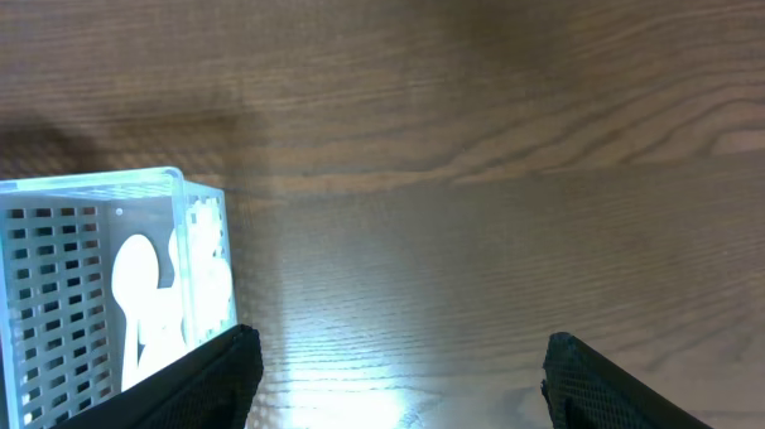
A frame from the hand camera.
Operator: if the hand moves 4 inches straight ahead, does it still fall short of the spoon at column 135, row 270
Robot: Yep.
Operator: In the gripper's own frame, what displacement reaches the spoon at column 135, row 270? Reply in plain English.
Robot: In the end effector's own frame, reaching the spoon at column 135, row 270 takes a move of 223 millimeters left, 115 millimeters down and 216 millimeters forward.
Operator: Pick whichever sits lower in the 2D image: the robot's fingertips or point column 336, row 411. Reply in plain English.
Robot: Point column 336, row 411 is lower in the 2D image.
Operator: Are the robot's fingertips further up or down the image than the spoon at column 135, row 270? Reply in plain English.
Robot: In the image, the robot's fingertips appear further down.
